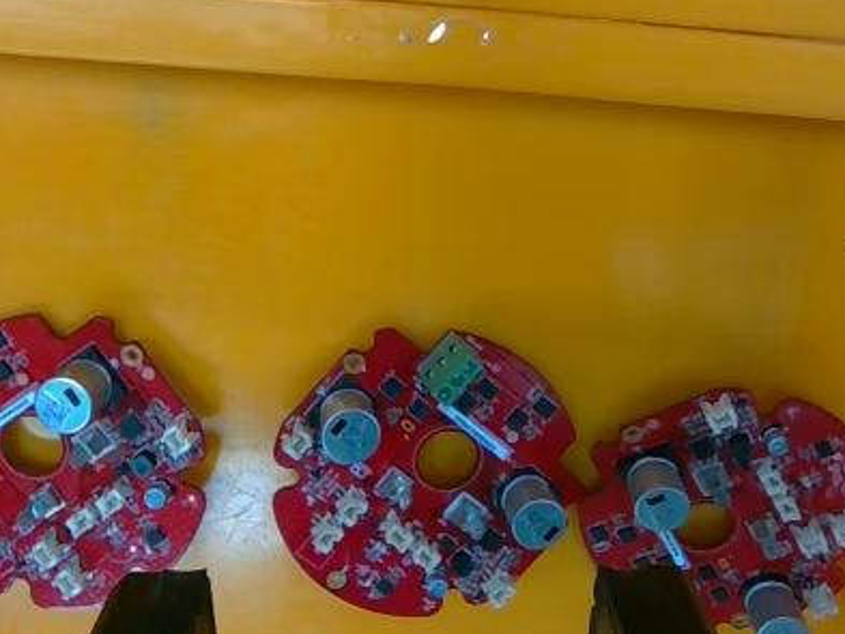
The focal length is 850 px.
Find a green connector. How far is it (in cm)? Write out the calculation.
Position in the image: (450, 368)
Opposite edges: (427, 392), (471, 348)
Apparent size = sqrt((471 - 427)^2 + (392 - 348)^2) = 62 px
Real size: about 1.8 cm
Depth = focal length * real size / apparent size = 850 * 1.8 / 62 = 24.7 cm
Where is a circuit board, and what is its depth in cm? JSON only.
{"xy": [119, 491], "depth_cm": 24.3}
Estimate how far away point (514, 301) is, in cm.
24.6
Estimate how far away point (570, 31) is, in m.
0.160
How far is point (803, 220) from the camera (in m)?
0.243
